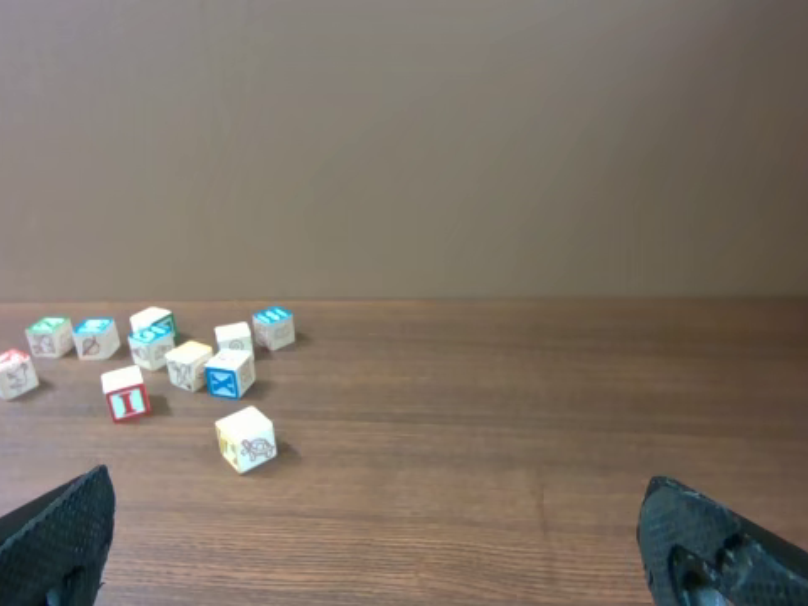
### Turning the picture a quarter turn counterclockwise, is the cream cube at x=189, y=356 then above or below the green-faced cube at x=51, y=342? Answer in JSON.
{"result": "above"}

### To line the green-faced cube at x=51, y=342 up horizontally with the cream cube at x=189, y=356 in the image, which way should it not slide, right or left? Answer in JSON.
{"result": "left"}

